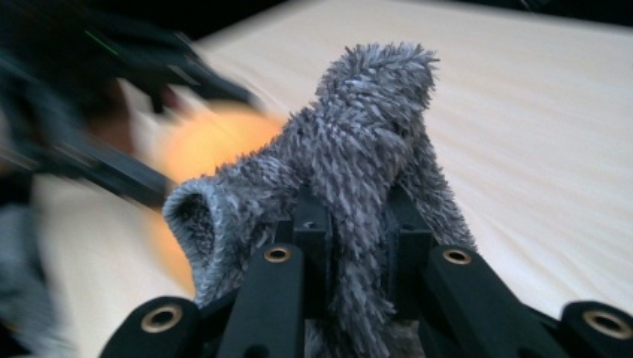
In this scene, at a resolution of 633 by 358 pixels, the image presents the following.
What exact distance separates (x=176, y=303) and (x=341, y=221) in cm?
4.0

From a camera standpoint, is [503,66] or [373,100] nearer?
[373,100]

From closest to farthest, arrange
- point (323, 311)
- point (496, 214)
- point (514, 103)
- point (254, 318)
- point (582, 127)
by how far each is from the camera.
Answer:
point (254, 318)
point (323, 311)
point (496, 214)
point (582, 127)
point (514, 103)

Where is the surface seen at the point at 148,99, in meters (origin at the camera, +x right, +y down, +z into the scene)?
(-0.106, -0.050, 0.204)

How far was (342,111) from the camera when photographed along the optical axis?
0.088 meters

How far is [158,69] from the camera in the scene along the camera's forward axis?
0.187 meters

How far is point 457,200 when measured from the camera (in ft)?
0.786

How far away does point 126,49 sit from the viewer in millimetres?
189

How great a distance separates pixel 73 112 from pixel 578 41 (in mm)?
490

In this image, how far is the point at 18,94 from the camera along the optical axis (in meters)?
0.157

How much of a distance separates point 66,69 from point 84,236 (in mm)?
163

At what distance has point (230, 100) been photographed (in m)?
0.193

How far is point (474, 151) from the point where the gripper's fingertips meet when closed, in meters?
0.205

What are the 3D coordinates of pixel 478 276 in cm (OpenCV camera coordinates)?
(3.1, 1.9, 6.2)

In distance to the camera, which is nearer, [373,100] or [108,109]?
[373,100]

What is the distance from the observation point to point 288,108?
369mm

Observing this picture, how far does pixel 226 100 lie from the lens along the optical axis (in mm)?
194

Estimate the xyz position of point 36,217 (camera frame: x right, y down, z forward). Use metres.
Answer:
(-0.264, 0.036, 0.304)

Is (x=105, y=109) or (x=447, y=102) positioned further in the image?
(x=447, y=102)

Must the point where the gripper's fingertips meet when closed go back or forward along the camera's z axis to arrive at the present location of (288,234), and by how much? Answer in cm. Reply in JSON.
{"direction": "back", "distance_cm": 2.9}

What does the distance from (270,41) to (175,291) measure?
1.385 ft

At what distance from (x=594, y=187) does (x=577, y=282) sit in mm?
84

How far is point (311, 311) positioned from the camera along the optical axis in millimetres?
76

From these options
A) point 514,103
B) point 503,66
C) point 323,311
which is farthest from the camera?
point 503,66

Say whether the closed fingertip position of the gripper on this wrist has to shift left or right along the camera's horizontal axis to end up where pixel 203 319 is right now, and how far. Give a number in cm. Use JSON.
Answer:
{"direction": "left", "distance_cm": 3.1}

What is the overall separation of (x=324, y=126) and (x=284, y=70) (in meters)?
0.376

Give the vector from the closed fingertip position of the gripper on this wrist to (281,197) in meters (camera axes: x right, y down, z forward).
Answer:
(-0.019, -0.001, -0.021)
